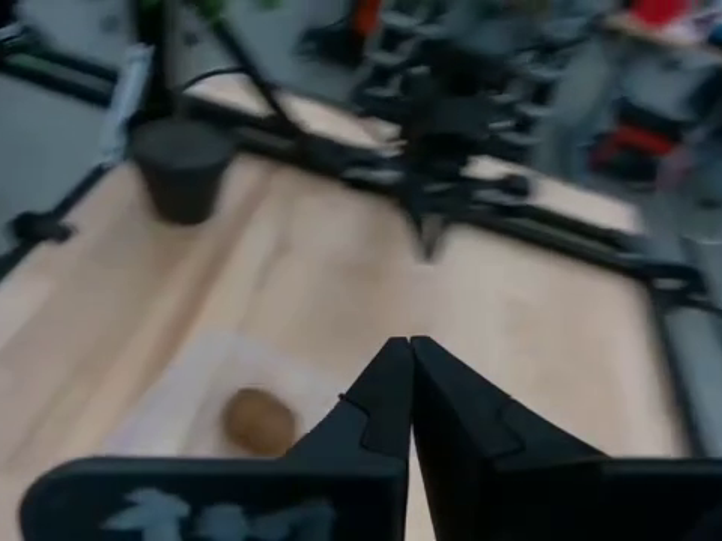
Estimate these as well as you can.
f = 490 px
### Can you tell if the point at x=630, y=196 is closer to the camera than the point at x=570, y=307?
no

### Is the point at x=391, y=194 nearer the camera than the point at x=491, y=72, or is it the reverse? Tell me briefly.
The point at x=491, y=72 is closer.

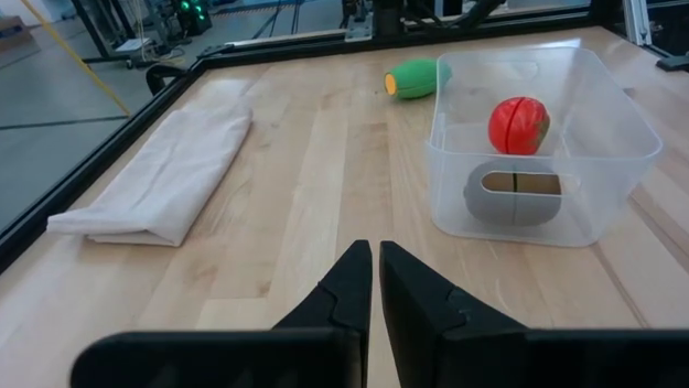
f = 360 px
### Can you tell if the point at x=463, y=235 is closer to the camera than the point at x=499, y=157?
no

### Is the point at x=290, y=173 nearer the camera than the point at x=509, y=208, or is it the reverse? Tell me briefly.
The point at x=509, y=208 is closer.

